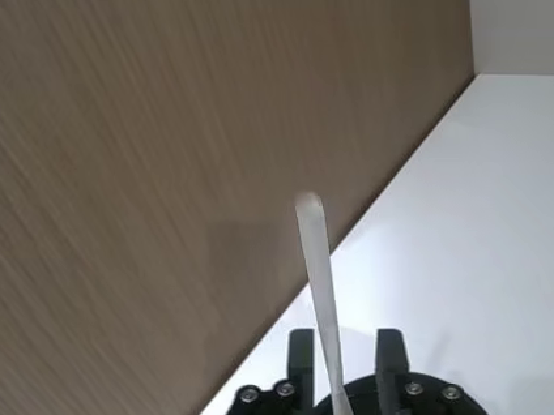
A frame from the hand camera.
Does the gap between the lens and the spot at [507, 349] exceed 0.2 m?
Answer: Yes.
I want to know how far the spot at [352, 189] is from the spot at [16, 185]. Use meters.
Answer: Approx. 0.314 m.
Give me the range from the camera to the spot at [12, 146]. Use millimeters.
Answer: Approx. 249 mm.
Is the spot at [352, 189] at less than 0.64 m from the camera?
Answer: Yes.
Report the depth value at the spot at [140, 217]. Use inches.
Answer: Approx. 12.2 in.
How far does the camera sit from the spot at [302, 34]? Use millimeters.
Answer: Approx. 399 mm.
